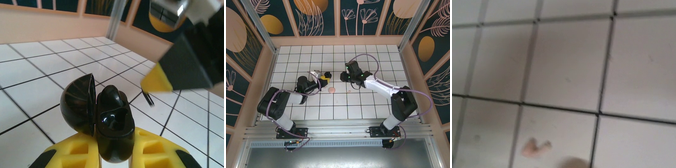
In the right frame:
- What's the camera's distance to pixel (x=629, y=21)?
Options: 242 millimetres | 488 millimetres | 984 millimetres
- 242 millimetres
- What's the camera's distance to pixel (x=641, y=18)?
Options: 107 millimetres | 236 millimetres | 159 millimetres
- 236 millimetres
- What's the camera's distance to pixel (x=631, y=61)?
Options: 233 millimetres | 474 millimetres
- 233 millimetres
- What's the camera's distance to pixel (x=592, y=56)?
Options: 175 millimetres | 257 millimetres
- 257 millimetres
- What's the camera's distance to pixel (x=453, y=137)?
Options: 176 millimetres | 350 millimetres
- 350 millimetres
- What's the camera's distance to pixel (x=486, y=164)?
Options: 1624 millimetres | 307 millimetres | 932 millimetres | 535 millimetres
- 307 millimetres
